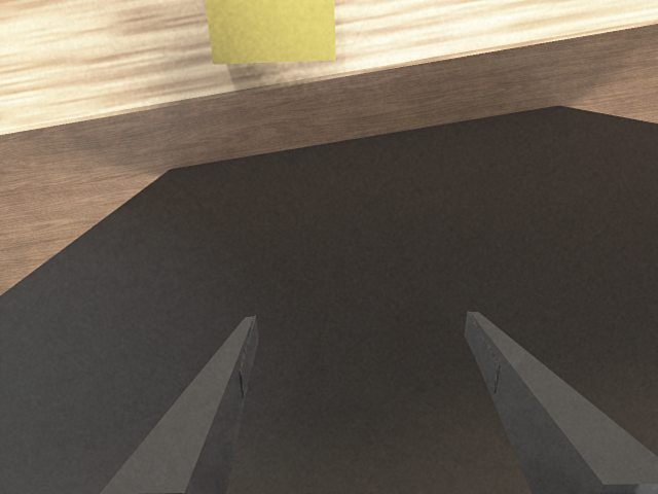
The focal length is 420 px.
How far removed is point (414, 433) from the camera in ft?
0.650

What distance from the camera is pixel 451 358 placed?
240 millimetres

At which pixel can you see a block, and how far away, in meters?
(270, 31), 0.169 meters

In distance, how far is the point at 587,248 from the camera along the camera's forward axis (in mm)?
329

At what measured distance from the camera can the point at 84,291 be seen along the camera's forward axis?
403 millimetres

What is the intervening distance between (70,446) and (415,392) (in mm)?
185

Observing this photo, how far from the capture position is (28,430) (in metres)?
0.241

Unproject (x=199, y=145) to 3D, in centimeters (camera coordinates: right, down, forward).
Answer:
(-27.6, -21.6, 90.7)

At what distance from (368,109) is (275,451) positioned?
31.24 inches

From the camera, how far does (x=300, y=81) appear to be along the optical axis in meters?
0.204

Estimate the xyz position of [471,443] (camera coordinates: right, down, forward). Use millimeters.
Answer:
(63, 87, 189)

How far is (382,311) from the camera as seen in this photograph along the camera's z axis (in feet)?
0.966

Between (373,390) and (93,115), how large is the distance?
0.199m

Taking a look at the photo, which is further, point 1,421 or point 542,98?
point 542,98

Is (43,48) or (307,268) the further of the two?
(307,268)

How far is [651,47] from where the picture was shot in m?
0.856

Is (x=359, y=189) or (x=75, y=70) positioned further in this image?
(x=359, y=189)

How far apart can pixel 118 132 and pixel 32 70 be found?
30.44 inches
